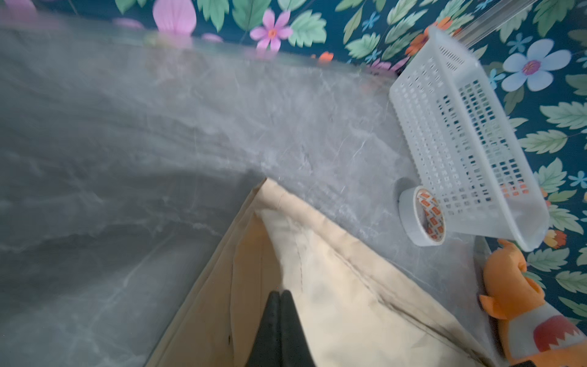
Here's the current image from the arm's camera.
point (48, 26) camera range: 6.5 in
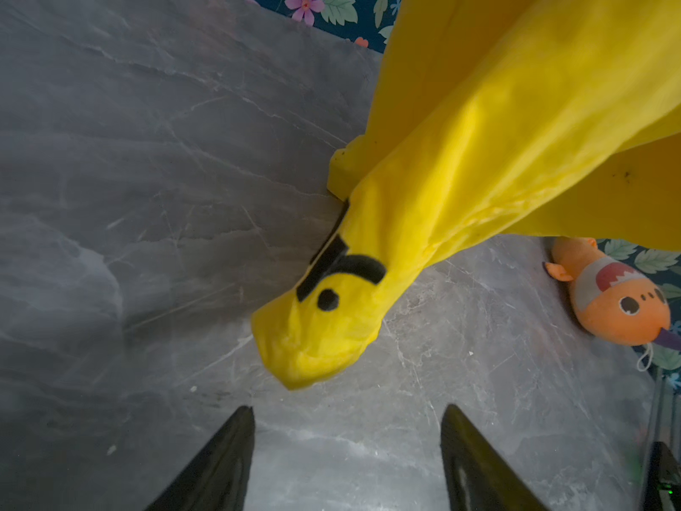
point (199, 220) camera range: 8.3 in
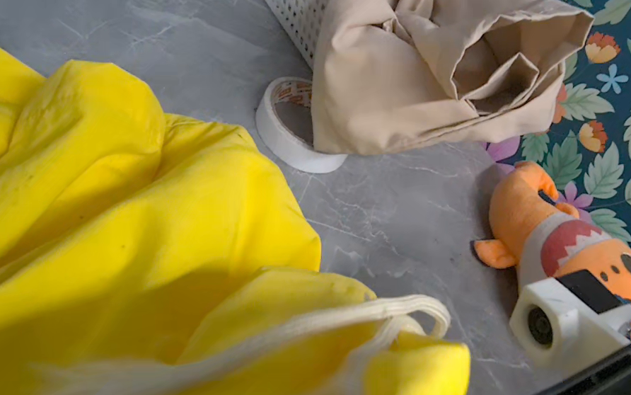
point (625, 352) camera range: 5.9 in
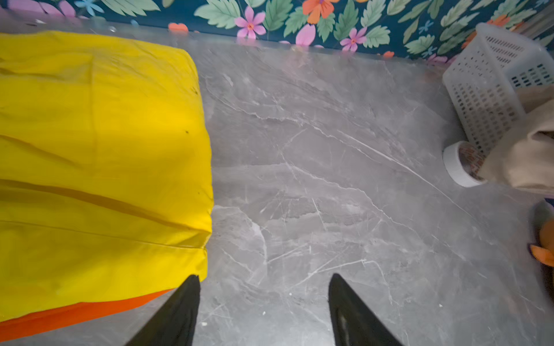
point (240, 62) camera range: 13.7 in
